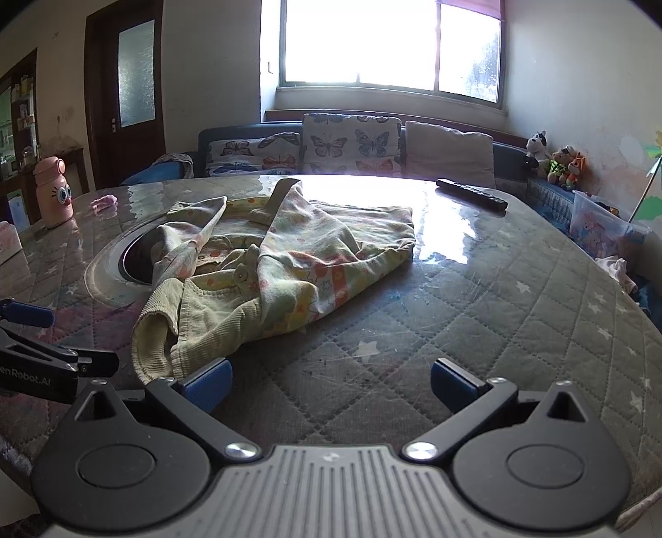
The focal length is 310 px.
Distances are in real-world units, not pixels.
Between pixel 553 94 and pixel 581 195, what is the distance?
3.395 ft

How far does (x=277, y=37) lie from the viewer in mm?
1939

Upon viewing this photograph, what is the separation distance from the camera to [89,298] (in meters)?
0.273

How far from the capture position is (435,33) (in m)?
1.929

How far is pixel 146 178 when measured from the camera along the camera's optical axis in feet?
4.366

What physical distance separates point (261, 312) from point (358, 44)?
2.844 meters

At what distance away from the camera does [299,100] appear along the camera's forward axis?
7.328ft

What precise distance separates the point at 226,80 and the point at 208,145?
1.607 ft

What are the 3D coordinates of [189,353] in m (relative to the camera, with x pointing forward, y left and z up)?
(0.164, 0.083, -0.039)

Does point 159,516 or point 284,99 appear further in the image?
point 284,99

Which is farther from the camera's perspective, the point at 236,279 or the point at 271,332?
the point at 236,279

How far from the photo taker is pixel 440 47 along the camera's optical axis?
2.006 m

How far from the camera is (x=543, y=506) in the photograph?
0.031 meters

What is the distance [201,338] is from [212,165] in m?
1.879

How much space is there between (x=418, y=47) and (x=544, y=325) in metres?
2.848

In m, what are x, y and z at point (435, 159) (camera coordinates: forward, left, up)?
(1.680, -0.634, 0.769)

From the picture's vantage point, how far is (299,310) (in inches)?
9.36

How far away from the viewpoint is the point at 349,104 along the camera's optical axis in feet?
7.353

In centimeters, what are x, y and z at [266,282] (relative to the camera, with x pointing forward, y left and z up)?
(22.7, 4.8, 0.3)

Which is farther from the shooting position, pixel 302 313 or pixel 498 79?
pixel 498 79

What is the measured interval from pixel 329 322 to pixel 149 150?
269.4cm

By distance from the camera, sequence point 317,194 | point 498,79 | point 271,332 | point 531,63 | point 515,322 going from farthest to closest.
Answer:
point 498,79
point 531,63
point 317,194
point 515,322
point 271,332

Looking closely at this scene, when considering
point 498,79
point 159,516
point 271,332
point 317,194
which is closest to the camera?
point 159,516
